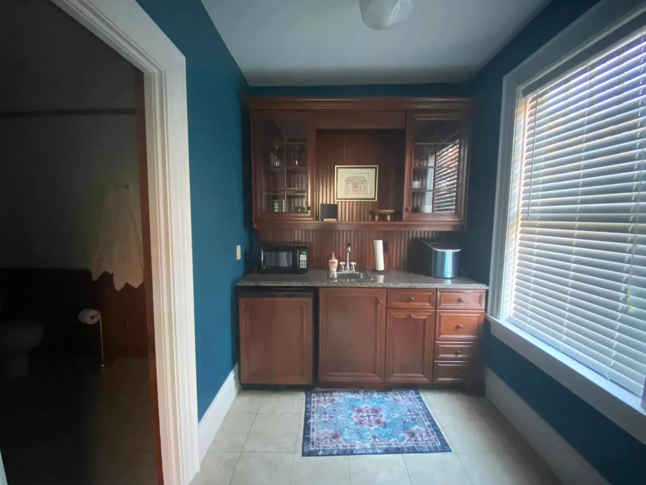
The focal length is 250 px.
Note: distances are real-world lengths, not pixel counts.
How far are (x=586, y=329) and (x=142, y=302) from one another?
3.17 m

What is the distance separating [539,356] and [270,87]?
117 inches

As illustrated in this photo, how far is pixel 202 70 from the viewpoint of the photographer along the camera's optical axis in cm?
150

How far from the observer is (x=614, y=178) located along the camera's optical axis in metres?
1.17

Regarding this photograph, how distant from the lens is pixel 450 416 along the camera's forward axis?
71.2 inches

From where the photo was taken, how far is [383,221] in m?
2.33

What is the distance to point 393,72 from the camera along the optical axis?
87.2 inches

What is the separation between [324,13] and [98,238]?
2.40 meters

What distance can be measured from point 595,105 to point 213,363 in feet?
8.50

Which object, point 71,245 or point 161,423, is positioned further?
point 71,245

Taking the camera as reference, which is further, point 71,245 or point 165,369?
point 71,245

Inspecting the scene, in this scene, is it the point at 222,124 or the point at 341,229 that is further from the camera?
the point at 341,229

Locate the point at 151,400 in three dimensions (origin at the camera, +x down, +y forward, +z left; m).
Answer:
(0.76, 1.22, 0.83)

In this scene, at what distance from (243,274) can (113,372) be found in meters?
1.38

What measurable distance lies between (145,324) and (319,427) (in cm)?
190

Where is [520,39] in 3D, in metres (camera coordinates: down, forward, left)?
(-1.37, 1.71, -1.34)

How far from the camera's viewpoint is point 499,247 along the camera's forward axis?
1.89 meters

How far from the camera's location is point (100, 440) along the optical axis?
156 centimetres

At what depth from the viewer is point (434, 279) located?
7.09ft

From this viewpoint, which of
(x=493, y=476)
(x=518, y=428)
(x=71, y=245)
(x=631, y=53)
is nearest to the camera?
(x=631, y=53)

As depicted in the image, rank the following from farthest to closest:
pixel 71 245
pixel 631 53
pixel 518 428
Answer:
1. pixel 71 245
2. pixel 518 428
3. pixel 631 53

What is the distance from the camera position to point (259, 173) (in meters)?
2.23

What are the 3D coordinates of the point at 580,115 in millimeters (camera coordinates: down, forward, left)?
(-676, 1341, -1367)
